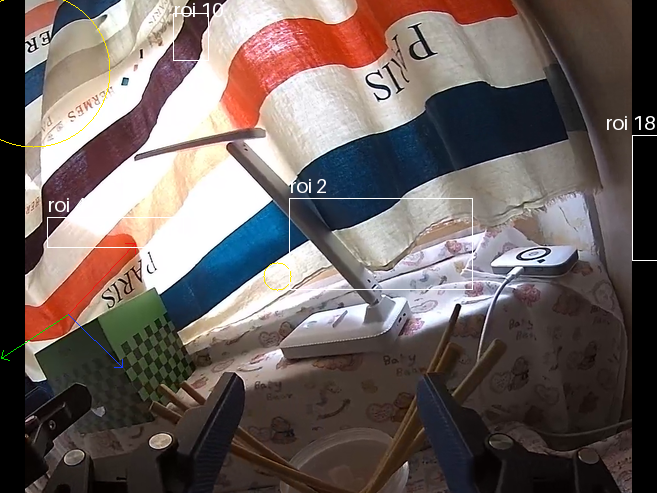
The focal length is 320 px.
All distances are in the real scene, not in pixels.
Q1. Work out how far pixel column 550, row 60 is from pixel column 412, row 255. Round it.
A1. 30 centimetres

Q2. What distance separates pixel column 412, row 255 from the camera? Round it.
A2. 42 centimetres

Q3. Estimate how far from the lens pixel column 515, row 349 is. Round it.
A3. 28 centimetres

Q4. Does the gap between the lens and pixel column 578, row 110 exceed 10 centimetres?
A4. yes

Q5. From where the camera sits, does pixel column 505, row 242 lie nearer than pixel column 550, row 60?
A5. no

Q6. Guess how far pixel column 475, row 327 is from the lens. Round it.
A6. 28 centimetres

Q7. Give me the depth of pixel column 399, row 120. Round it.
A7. 31 centimetres

